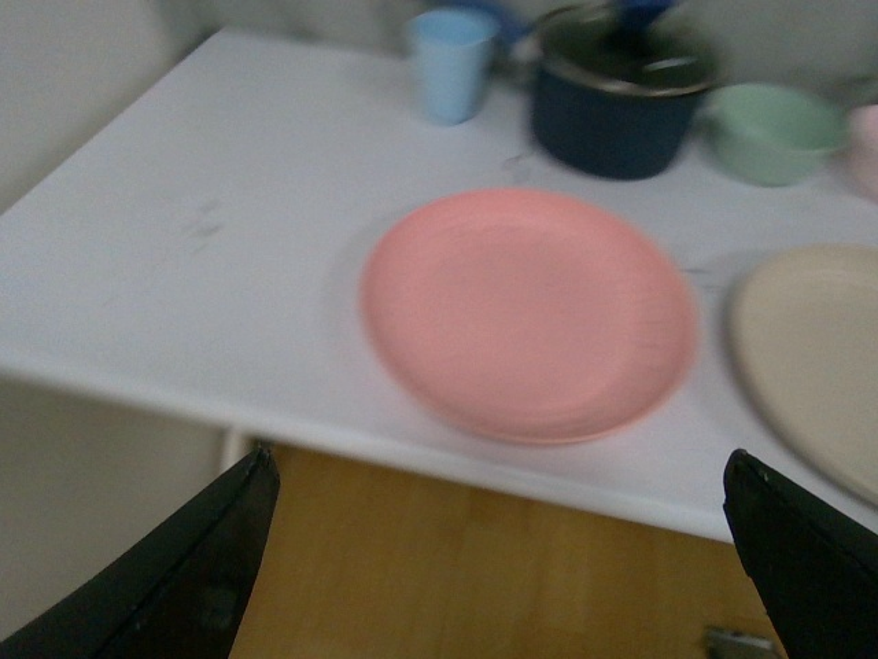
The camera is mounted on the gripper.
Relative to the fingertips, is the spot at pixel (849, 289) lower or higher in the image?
In the image, the spot at pixel (849, 289) appears higher than the fingertips.
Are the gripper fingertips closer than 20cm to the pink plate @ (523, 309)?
No.
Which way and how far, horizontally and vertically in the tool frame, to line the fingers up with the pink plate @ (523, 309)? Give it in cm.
Move 5.6cm right and 12.1cm down.
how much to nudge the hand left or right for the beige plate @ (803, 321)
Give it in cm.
Maybe 26.9cm right.
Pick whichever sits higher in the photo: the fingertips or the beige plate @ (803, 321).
In the photo, the beige plate @ (803, 321) appears higher than the fingertips.
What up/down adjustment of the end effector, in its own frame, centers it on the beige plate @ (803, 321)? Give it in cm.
It's 12.7cm down.
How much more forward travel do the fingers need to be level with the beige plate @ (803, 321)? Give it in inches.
About 11.2in along the axis.
